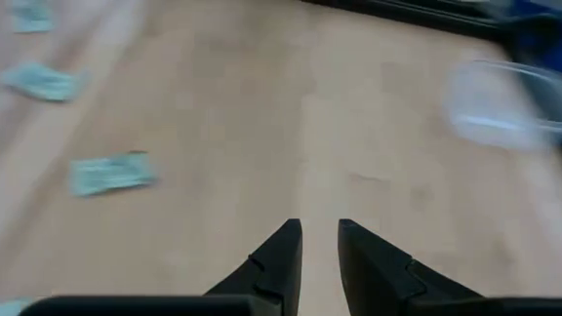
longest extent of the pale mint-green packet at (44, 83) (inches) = 3
